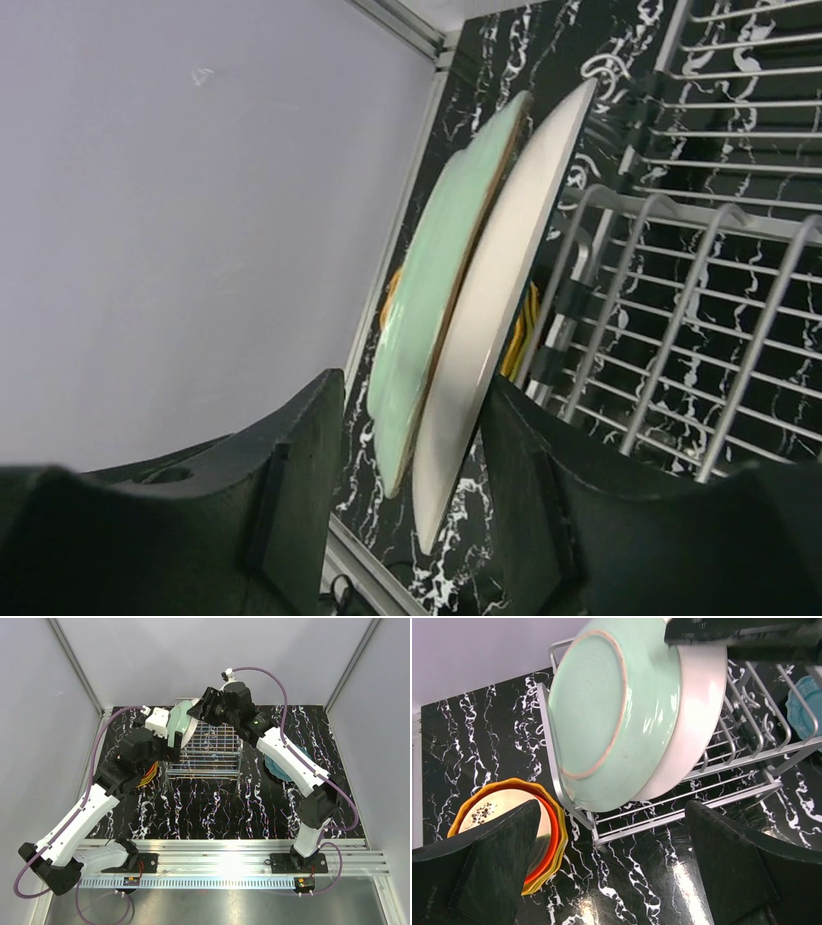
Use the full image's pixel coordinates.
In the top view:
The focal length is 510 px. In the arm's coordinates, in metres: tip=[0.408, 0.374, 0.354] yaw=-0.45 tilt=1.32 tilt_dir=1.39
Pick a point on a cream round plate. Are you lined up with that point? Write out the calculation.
Cream round plate: at (510, 271)
Spot straight below the gripper: (739, 439)
Gap right in the image ≈ 0.042 m, ignoring height (the point only appears left of the landing spot because of the viewpoint)
Gap up in the image ≈ 0.019 m
Image right, in the arm's axes = (cos(yaw), sin(yaw)) = (cos(-0.45), sin(-0.45)) = (0.900, -0.435)
Image up, in the arm's axes = (-sin(yaw), cos(yaw)) = (0.435, 0.900)
Move = gap right × image right + gap up × image up = 0.042 × (0.900, -0.435) + 0.019 × (0.435, 0.900) = (0.046, -0.001) m
Target = tip + move = (0.408, 0.374) + (0.046, -0.001) = (0.454, 0.373) m
Length of the move = √(0.046² + (-0.001)²) = 0.046 m
Lined up (within 0.02 m)? 0.046 ≥ 0.02, so no
